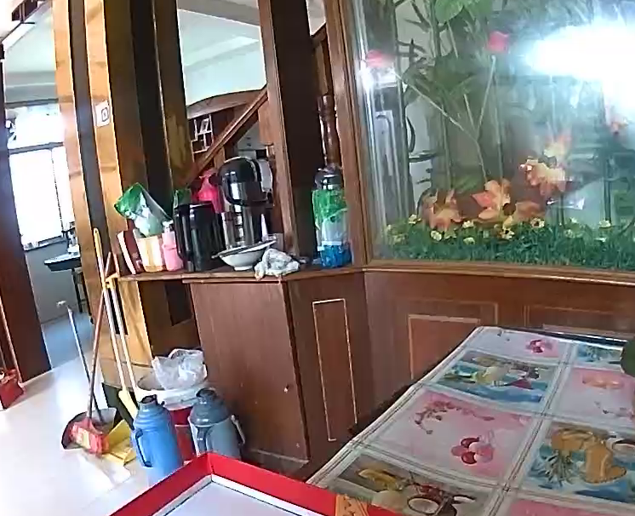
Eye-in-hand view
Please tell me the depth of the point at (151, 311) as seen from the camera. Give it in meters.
2.12 m
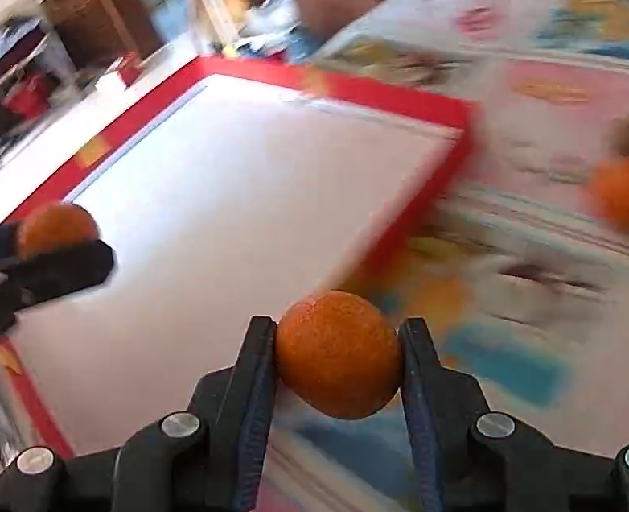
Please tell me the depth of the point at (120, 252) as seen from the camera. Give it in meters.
0.29 m
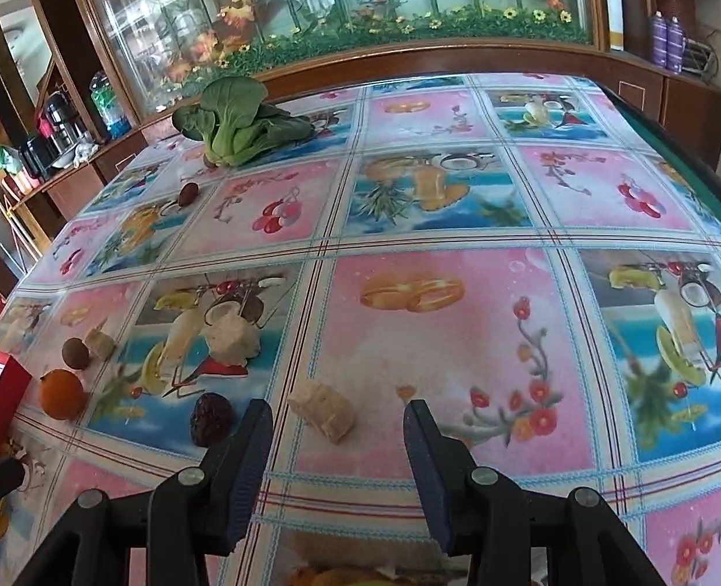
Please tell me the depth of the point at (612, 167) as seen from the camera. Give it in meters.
0.24 m
